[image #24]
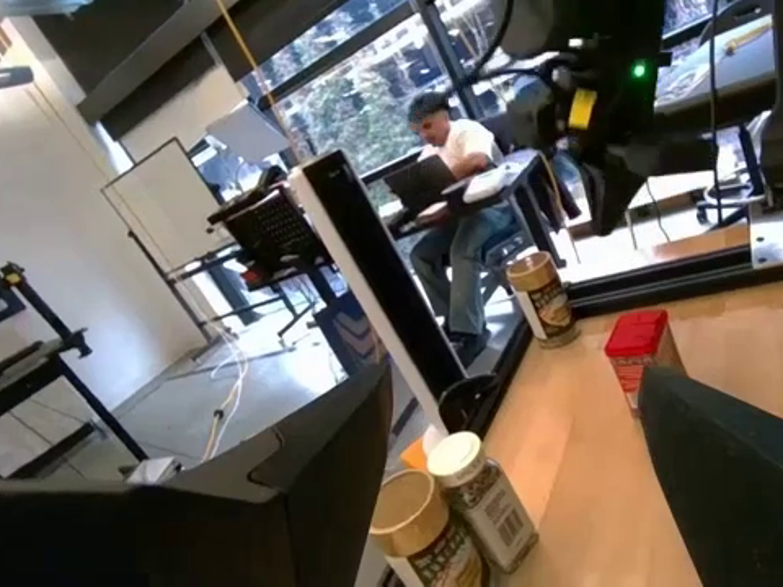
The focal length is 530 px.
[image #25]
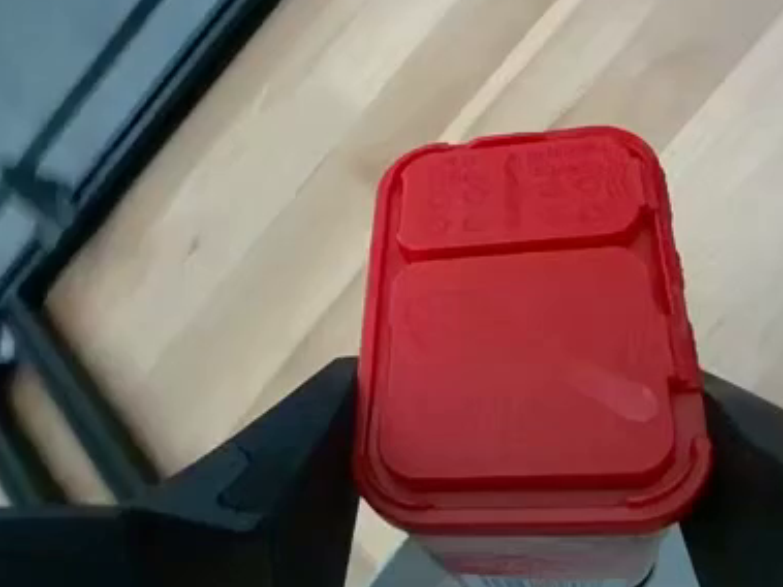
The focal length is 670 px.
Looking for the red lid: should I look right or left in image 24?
right
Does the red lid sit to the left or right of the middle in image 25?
right
